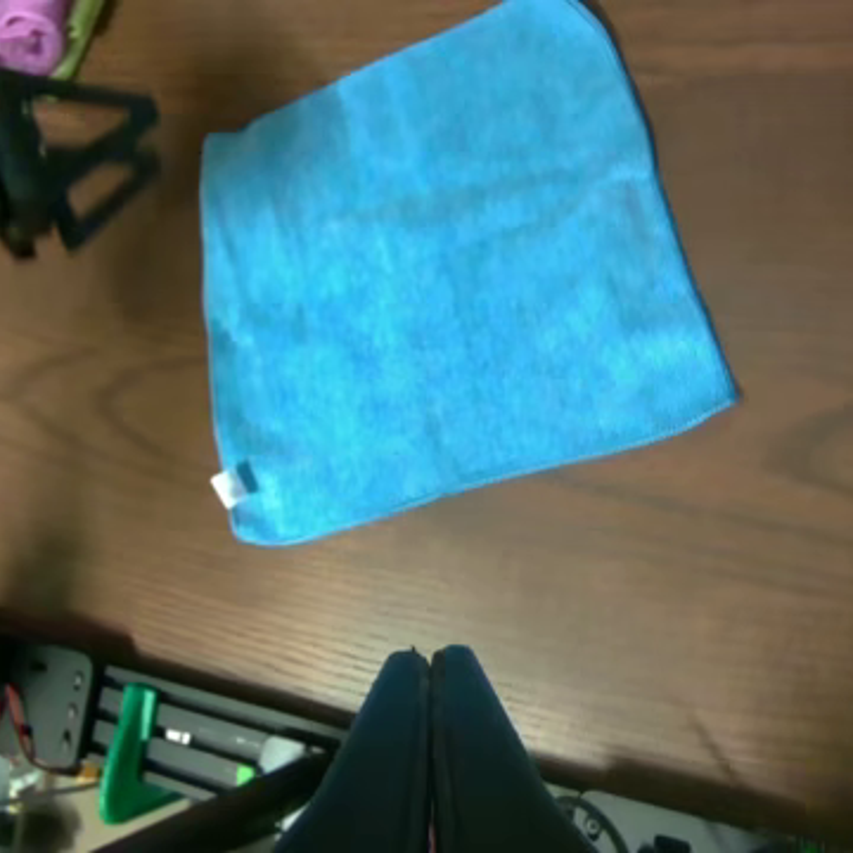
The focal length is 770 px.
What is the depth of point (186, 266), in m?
0.541
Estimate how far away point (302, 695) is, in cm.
45.2
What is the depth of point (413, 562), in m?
0.442
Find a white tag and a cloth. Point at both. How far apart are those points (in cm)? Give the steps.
White tag: at (228, 486), depth ≈ 48.1 cm
Cloth: at (460, 328), depth ≈ 45.4 cm
Difference in the image plane ≈ 17.3 cm
Depth difference = 48.1 - 45.4 = 2.7 cm
Straight-line distance = √(difference in the image plane² + depth difference²) = √(17.3² + 2.7²) = 17.5 cm
